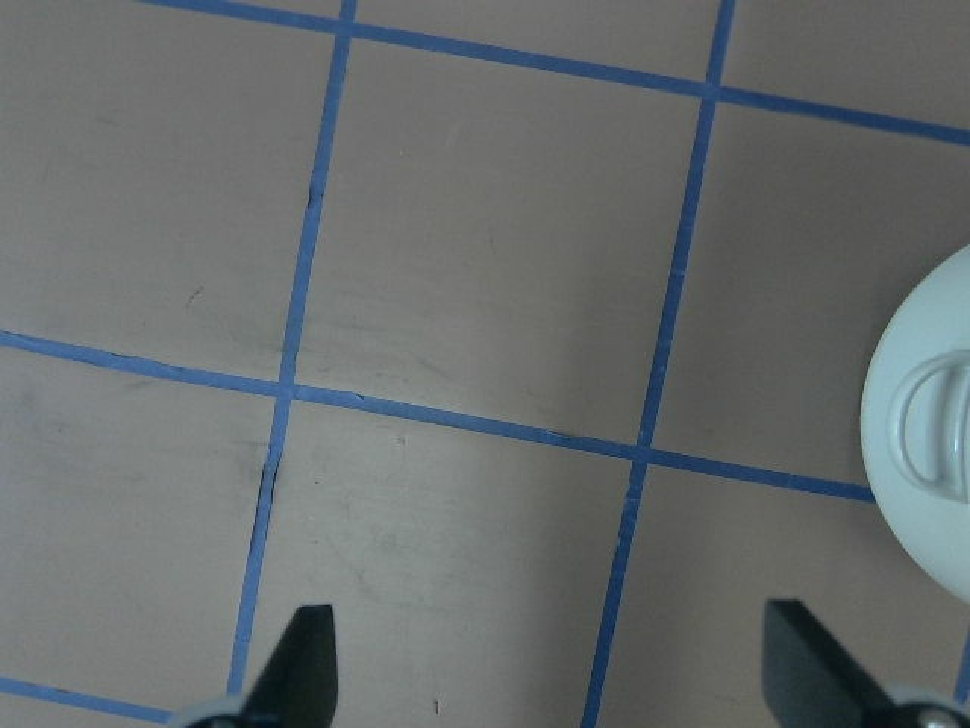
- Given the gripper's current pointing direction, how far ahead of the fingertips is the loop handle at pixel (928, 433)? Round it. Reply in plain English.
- Projected onto the approach axis, the distance from the fingertips to the loop handle at pixel (928, 433) comes to 18 centimeters.
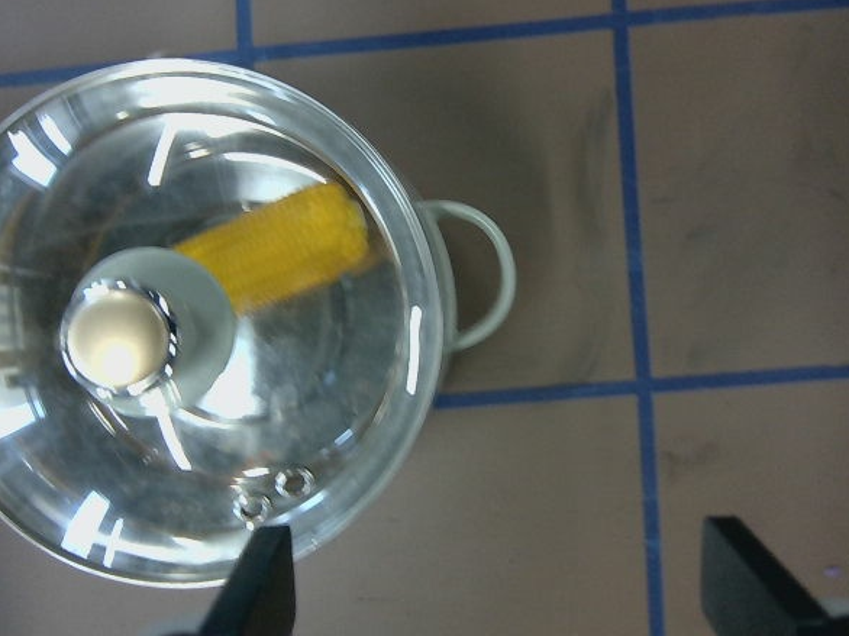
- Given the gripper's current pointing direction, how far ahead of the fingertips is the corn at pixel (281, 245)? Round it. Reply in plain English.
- Projected onto the approach axis, the distance from the fingertips to the corn at pixel (281, 245) comes to 19 centimeters.
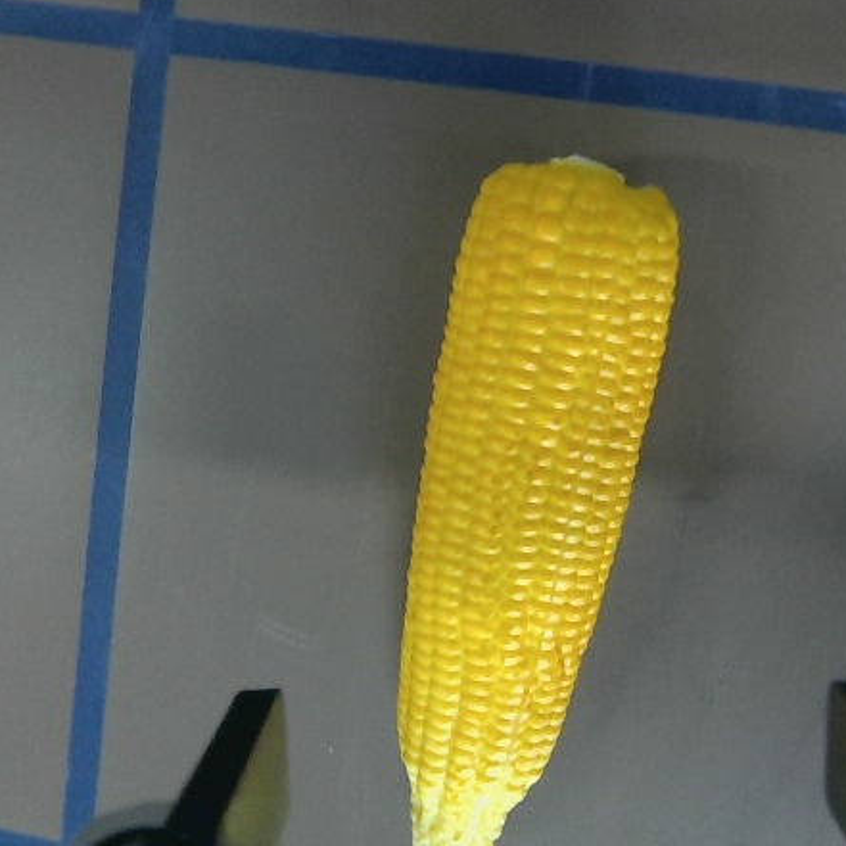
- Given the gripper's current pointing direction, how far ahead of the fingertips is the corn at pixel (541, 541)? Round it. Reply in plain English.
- Projected onto the approach axis, the distance from the fingertips to the corn at pixel (541, 541) comes to 4 centimeters.
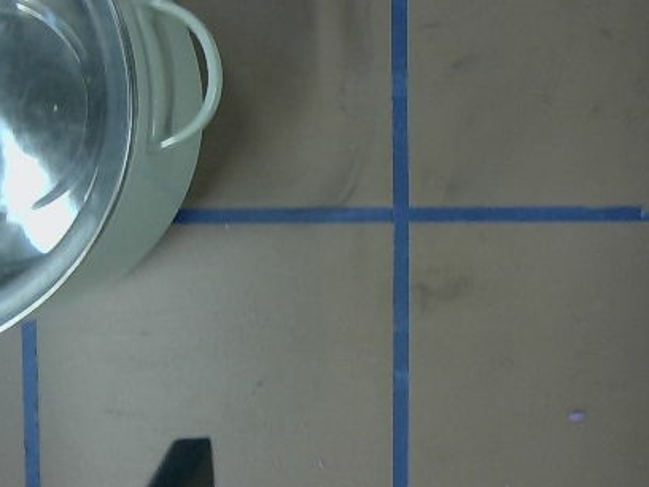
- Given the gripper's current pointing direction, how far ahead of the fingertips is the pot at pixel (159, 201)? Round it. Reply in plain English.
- Projected onto the approach axis, the distance from the fingertips to the pot at pixel (159, 201) comes to 24 centimeters.
